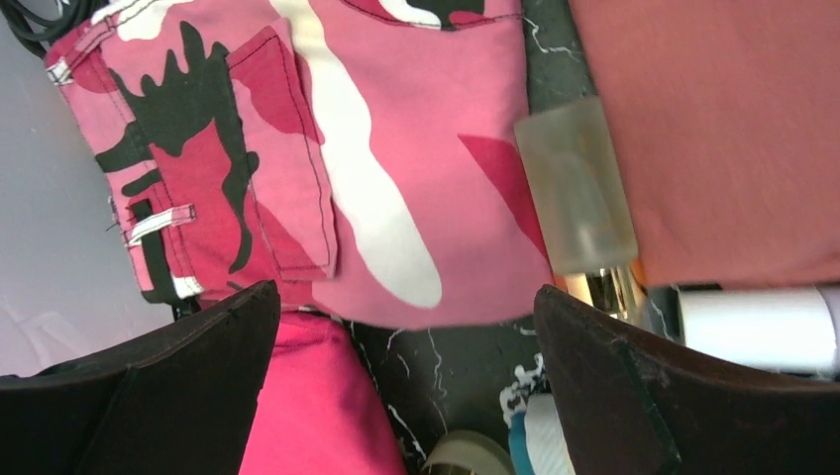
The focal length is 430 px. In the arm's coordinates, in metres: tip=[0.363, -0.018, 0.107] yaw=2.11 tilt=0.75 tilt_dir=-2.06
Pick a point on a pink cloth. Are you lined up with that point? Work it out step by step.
Pink cloth: pixel (715, 71)
Spot straight below the gripper: (454, 256)
Offset right in the image ≈ 0.091 m
Offset up in the image ≈ 0.076 m
Image right, in the arm's axes = (cos(yaw), sin(yaw)) = (cos(2.11), sin(2.11)) = (-0.513, 0.858)
Image up, in the arm's axes = (-sin(yaw), cos(yaw)) = (-0.858, -0.513)
Move = offset right × image right + offset up × image up = 0.091 × (-0.513, 0.858) + 0.076 × (-0.858, -0.513) = (-0.112, 0.039) m
Target = tip + move = (0.363, -0.018) + (-0.112, 0.039) = (0.251, 0.021) m
Distance to move = √((-0.112)² + 0.039²) = 0.119 m
Lined up (within 0.02 m)? 0.119 ≥ 0.02, so no
